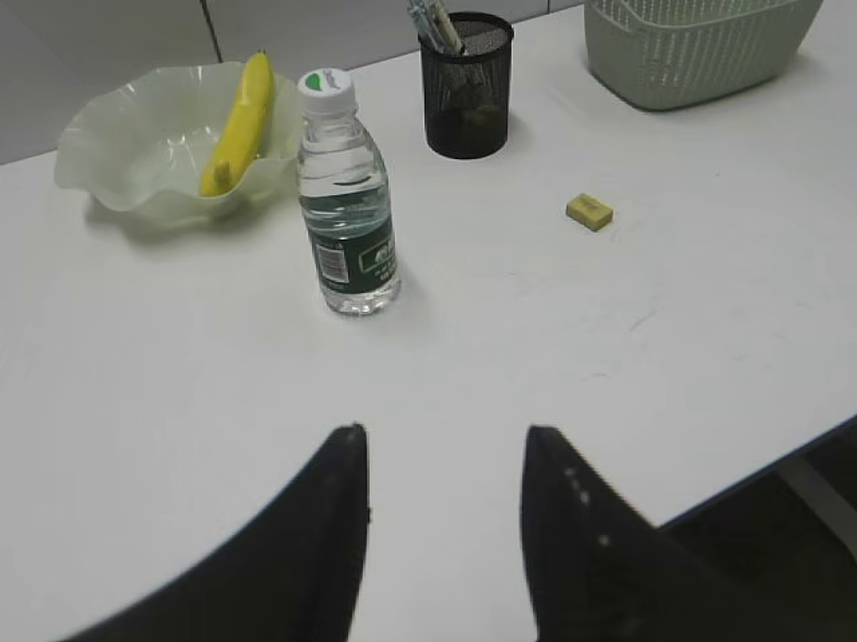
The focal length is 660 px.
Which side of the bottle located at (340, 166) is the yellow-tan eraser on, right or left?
Right.
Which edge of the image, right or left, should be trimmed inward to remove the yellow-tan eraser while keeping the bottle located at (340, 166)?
Right.
